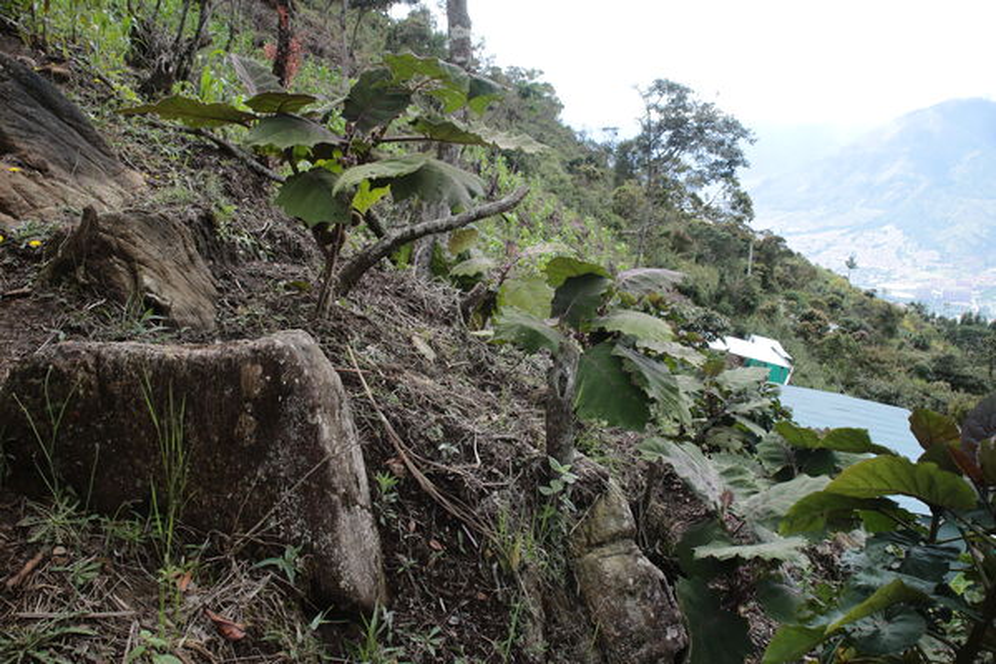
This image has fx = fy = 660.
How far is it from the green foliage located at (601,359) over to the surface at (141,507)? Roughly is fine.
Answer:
125 cm
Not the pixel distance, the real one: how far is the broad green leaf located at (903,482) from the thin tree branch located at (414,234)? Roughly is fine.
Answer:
144 cm
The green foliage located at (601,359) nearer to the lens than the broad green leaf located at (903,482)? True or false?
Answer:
false
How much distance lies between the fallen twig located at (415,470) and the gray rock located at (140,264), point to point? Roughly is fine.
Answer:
102 cm
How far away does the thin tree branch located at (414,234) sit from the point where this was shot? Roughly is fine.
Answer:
206 cm
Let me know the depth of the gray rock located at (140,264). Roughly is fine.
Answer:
195 cm
